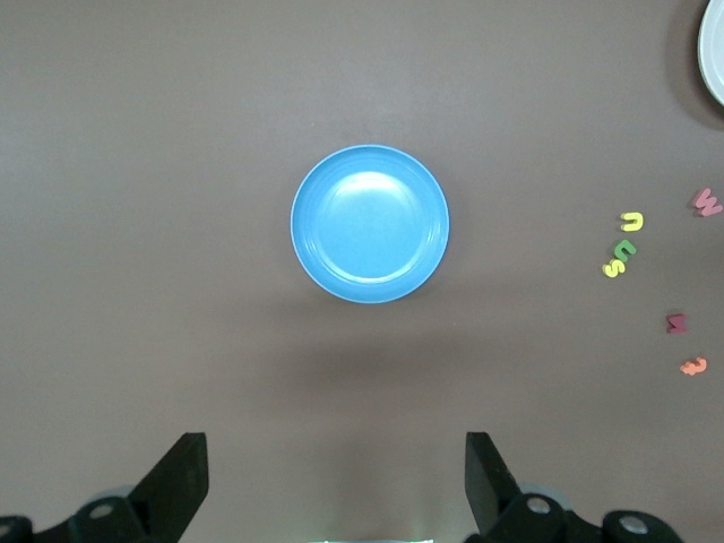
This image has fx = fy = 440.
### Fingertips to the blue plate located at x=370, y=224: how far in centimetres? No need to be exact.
~42 centimeters

